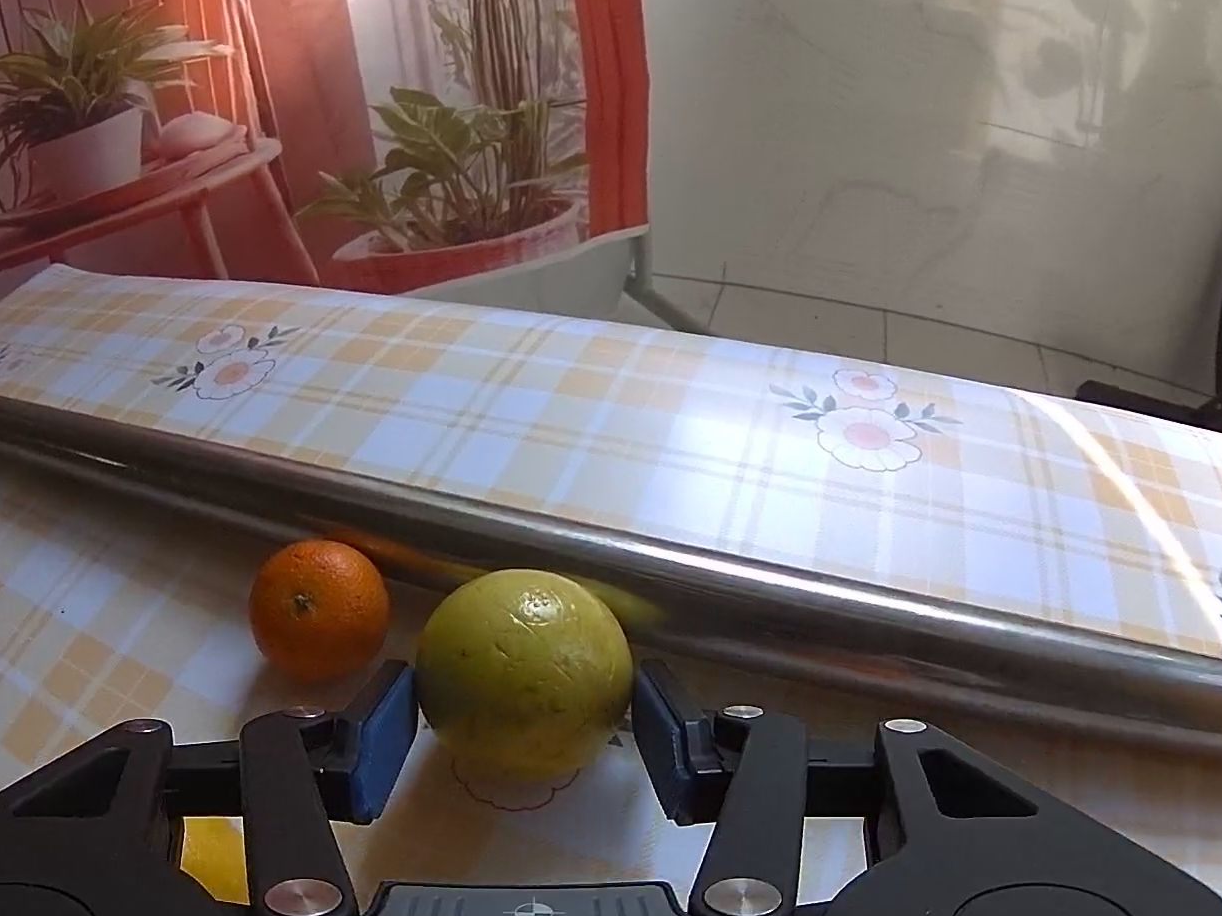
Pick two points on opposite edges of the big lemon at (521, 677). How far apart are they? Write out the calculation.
Real size ≈ 3.8 cm
Edges: (493, 771), (553, 575)
Size in pixels = √((553 − 493)² + (771 − 575)²) = 205 px
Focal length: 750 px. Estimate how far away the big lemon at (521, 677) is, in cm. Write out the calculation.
Depth = focal length × real size / size in pixels = 750 × 3.8 / 205 = 13.9 cm
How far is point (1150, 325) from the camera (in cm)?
94.7
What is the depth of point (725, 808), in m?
0.073
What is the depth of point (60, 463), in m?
0.263
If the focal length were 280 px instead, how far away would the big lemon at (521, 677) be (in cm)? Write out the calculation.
Depth = focal length × real size / size in pixels = 280 × 3.8 / 205 = 5.2 cm
